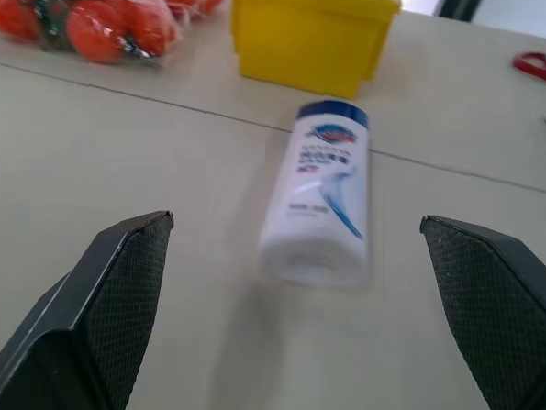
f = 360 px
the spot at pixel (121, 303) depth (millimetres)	66
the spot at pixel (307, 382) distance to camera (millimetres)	128
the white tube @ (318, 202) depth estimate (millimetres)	159
